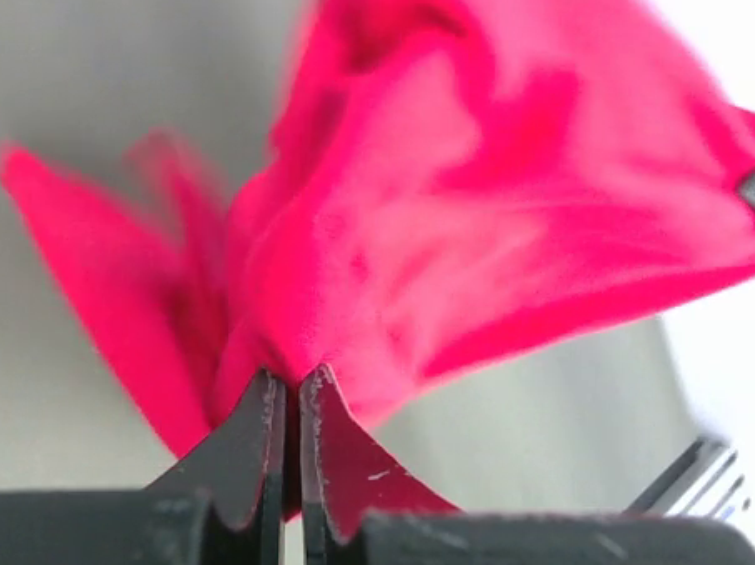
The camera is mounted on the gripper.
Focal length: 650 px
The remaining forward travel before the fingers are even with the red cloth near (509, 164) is 0.059 m.
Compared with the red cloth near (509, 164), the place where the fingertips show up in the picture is lower.
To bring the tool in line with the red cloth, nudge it right.
